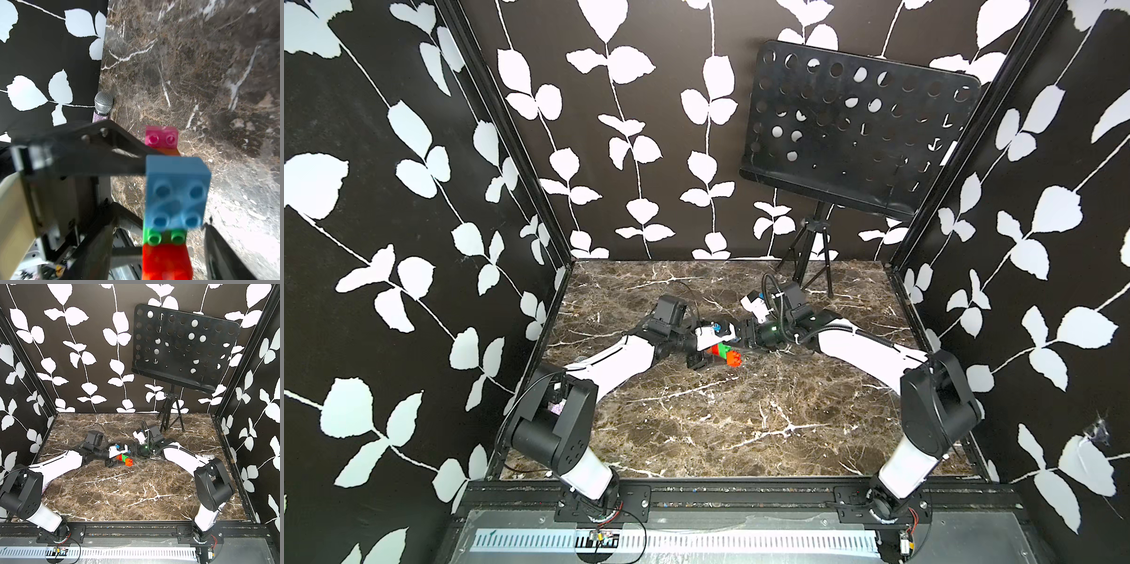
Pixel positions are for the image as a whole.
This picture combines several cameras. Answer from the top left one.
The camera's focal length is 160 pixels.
Q1. For alignment with the pink brick at (161, 139), how much vertical motion in the tool frame does the gripper need (mm)?
A1. Moving 30mm up aligns it.

Q2. Robot, how far forward along the gripper's axis is the pink brick at (161, 139) from your fingertips (mm)?
A2. Around 62mm forward.

Q3. If I wanted my jaws lined up with the pink brick at (161, 139), how far would I slide sideways (mm)?
A3. It's 4mm right.

